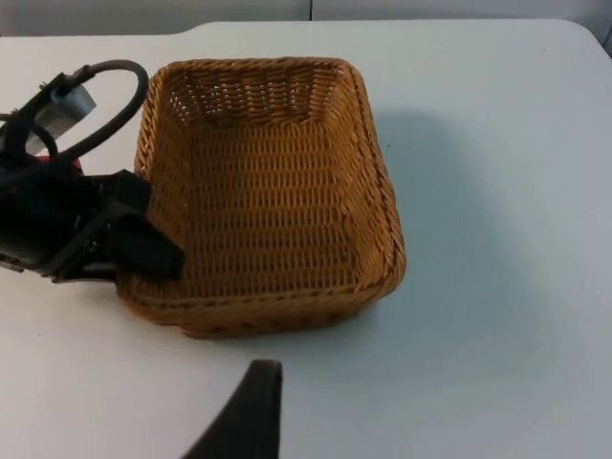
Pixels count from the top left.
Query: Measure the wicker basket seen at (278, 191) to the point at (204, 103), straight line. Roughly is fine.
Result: 12cm
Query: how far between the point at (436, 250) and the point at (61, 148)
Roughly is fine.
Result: 37cm
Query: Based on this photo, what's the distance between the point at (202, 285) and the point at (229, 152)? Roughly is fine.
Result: 16cm
